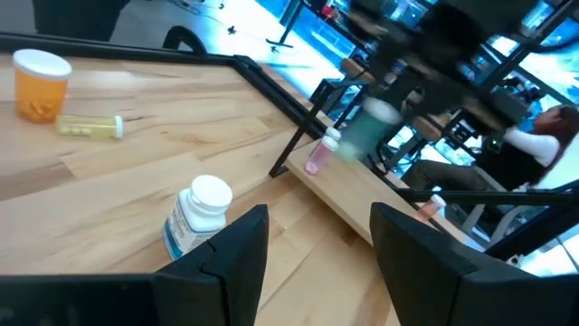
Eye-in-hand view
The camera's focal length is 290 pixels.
If the white-capped bottle at pixel 195,221 and the white cap at pixel 41,63 traded places, would the white-capped bottle at pixel 195,221 end up to the right or left of the white cap at pixel 41,63?
a: left
b: right
Answer:
a
In which direction, right or left, would the white-capped bottle at pixel 195,221 travel across the frame if it were taken away from the middle?
a: right
b: left
Answer:
b
From the camera's viewpoint, on which side of the pink bottle at pixel 317,161 is the white cap at pixel 41,63 not located: right or left?
a: left
b: right
Answer:
b
Which side of the photo, bottom or top, should a crop start from so that the white cap at pixel 41,63 disappears before the pink bottle at pixel 317,161?
a: top
b: bottom
Answer:
a
